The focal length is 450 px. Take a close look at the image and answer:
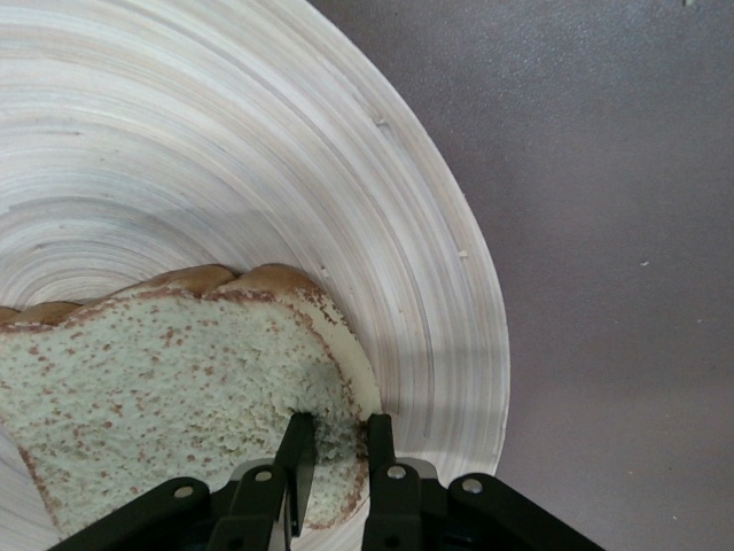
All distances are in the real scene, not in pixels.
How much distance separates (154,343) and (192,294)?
0.080 ft

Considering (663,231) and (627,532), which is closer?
(663,231)

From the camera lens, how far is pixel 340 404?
0.152 metres

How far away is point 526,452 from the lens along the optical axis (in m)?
0.200

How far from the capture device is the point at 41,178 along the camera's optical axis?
5.96 inches

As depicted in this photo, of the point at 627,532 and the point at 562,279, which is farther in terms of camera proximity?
the point at 627,532

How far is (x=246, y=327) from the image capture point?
14.6 centimetres

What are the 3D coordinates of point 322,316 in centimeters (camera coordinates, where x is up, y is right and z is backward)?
(-1.3, -1.6, -14.7)

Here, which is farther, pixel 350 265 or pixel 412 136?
pixel 350 265

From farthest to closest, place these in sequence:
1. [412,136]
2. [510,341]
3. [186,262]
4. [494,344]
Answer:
1. [510,341]
2. [186,262]
3. [494,344]
4. [412,136]

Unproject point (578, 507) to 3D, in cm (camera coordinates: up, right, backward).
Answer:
(-11.0, 9.9, -20.9)

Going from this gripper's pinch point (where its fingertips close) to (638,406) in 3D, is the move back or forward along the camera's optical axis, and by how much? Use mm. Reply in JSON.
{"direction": "forward", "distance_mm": 27}

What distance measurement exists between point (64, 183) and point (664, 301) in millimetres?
227

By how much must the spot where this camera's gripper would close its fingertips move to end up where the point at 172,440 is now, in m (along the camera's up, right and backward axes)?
(-0.001, -0.063, -0.001)

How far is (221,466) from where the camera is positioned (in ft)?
0.548

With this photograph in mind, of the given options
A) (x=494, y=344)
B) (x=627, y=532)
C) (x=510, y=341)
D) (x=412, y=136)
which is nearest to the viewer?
(x=412, y=136)

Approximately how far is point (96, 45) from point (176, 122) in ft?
0.094

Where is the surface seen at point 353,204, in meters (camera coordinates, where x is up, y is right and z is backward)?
(0.022, -0.005, -0.135)

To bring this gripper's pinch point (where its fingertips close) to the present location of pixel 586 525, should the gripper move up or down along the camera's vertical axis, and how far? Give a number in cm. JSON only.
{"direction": "down", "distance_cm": 6.0}

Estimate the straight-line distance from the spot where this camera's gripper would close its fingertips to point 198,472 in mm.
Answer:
57

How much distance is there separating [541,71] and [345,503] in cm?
17.0

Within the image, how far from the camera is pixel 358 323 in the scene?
154mm

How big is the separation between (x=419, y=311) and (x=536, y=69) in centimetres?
9.2

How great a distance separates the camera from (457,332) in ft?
0.467

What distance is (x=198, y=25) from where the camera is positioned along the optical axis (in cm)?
12.1

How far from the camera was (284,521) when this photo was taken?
0.112 metres

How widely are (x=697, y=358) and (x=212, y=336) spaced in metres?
0.192
